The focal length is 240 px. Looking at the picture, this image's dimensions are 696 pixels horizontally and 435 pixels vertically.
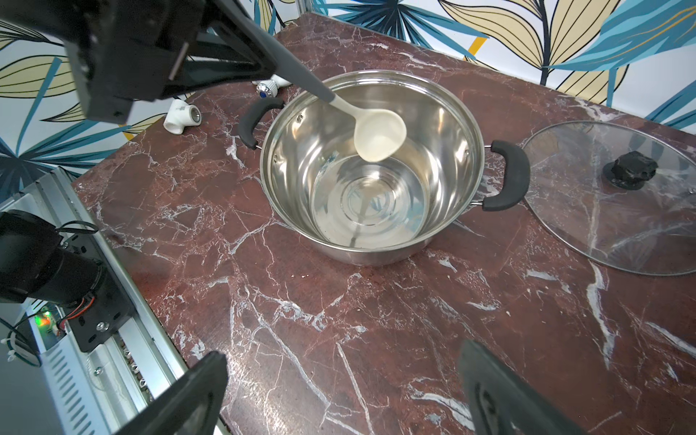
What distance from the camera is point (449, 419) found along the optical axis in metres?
0.26

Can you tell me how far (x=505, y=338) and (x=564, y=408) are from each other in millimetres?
72

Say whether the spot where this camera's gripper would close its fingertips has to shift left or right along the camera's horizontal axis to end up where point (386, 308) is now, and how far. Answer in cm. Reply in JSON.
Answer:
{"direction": "right", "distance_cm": 5.7}

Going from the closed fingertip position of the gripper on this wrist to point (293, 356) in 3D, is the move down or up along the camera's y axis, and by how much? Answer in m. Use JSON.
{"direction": "down", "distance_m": 0.114}

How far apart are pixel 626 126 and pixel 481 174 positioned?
14.66 inches

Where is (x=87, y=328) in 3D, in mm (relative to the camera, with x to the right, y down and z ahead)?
(-350, 148, 335)

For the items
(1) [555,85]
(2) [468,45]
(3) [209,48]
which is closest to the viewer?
(3) [209,48]

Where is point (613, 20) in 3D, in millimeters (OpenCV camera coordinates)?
(424, -280, 380)

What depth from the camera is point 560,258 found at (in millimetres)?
319

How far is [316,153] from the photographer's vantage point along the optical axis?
1.279 ft

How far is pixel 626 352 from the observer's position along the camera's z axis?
267 mm

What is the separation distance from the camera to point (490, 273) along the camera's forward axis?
32.1 centimetres

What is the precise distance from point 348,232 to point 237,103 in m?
0.40

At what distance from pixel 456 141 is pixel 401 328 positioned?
9.01 inches

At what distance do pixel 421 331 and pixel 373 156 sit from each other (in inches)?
9.28

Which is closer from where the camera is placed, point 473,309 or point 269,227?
point 473,309

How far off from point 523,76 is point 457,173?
37.5 centimetres

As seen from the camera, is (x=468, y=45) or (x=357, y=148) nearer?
(x=357, y=148)

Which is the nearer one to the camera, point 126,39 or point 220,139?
point 126,39

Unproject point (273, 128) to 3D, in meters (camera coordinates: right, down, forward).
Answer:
(-0.089, -0.102, 0.317)

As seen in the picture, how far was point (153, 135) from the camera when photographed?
0.53 metres

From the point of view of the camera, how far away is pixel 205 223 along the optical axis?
408 mm

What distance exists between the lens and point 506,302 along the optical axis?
0.995ft

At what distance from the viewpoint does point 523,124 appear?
1.402 ft

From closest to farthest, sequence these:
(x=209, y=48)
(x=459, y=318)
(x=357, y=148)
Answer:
(x=209, y=48) → (x=459, y=318) → (x=357, y=148)

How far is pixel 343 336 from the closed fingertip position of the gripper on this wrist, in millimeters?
231

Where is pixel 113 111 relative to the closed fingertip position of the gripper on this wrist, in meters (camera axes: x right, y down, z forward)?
(-0.102, -0.093, 0.013)
